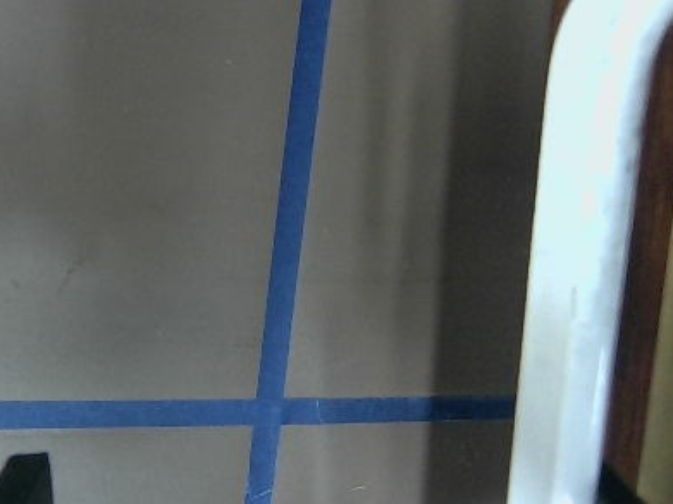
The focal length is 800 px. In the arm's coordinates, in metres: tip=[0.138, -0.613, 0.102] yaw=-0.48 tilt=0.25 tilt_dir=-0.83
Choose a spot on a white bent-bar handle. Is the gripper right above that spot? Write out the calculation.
White bent-bar handle: at (620, 12)
Spot straight below the gripper: (191, 295)
Error right in the picture ~ 0.058 m
Error up in the picture ~ 0.088 m
Picture right, in the arm's axes = (cos(yaw), sin(yaw)) = (cos(-0.48), sin(-0.48)) = (0.887, -0.462)
Picture up, in the arm's axes = (-sin(yaw), cos(yaw)) = (0.462, 0.887)
Move = error right * picture right + error up * picture up = 0.058 * (0.887, -0.462) + 0.088 * (0.462, 0.887) = (0.092, 0.051) m
Goal = tip + move = (0.138, -0.613) + (0.092, 0.051) = (0.230, -0.562) m
Distance to move = sqrt(0.092**2 + 0.051**2) = 0.105 m
Lined up (within 0.02 m)? 0.105 >= 0.02, so no
